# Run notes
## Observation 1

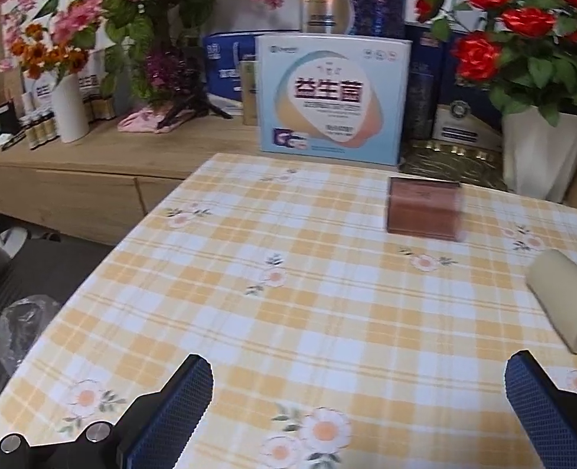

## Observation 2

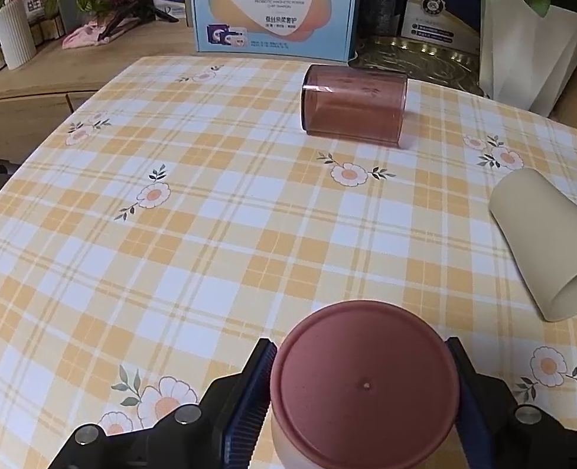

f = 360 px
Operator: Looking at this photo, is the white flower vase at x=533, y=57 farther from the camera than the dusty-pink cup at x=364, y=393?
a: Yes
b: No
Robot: a: Yes
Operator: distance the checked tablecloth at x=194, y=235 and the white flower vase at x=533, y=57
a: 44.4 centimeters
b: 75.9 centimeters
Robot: a: 44.4 centimeters
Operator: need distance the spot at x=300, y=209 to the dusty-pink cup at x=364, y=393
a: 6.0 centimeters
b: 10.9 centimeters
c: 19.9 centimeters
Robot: c: 19.9 centimeters
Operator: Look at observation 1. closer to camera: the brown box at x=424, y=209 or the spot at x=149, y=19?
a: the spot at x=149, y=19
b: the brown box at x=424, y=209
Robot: b: the brown box at x=424, y=209
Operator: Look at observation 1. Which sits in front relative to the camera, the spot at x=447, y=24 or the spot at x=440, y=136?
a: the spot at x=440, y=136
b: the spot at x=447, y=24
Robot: b: the spot at x=447, y=24
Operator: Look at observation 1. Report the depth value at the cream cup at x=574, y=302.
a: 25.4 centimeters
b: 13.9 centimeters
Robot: a: 25.4 centimeters
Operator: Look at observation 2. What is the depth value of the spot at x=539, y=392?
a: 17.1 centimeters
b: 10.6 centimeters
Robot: a: 17.1 centimeters
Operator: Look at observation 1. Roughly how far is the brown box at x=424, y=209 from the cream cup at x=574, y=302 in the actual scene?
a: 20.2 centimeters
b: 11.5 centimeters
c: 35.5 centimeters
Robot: a: 20.2 centimeters
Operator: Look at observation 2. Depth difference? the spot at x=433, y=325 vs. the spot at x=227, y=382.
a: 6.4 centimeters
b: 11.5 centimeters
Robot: b: 11.5 centimeters
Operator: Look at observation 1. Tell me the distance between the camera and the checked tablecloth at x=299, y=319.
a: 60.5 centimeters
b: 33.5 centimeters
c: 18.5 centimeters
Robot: b: 33.5 centimeters
